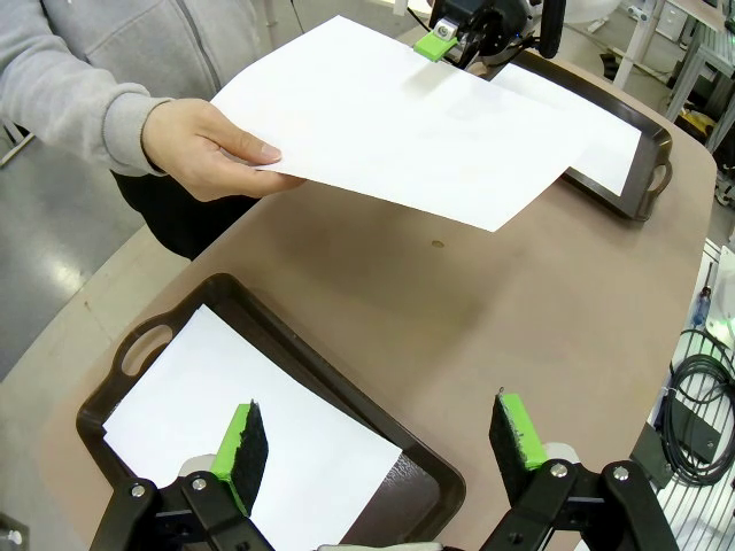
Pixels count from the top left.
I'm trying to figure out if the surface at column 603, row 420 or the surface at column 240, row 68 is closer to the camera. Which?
the surface at column 603, row 420
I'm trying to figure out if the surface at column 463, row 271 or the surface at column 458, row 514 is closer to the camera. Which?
the surface at column 458, row 514
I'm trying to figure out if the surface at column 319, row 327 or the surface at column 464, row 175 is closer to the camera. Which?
the surface at column 464, row 175
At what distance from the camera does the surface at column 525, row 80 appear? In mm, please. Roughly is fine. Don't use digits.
six hundred ninety-two millimetres
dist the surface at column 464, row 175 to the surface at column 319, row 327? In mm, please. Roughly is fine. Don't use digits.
two hundred fifty-seven millimetres
